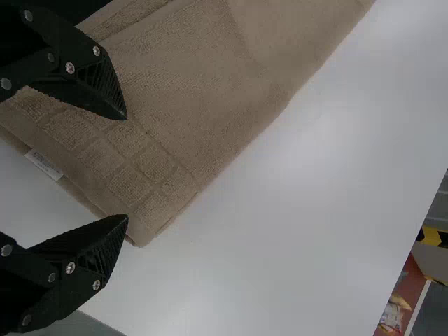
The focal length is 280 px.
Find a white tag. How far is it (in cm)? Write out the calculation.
Position in the image: (33, 155)
Opposite edges: (29, 152), (59, 177)
Size in the image = √((59 - 29)² + (177 - 152)²) = 39 px
True size ≈ 2.7 cm
Depth = focal length · true size / size in the image = 280 · 2.7 / 39 = 19.4 cm
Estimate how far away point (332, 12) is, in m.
0.346
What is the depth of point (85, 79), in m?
0.128
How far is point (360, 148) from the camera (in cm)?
41.9
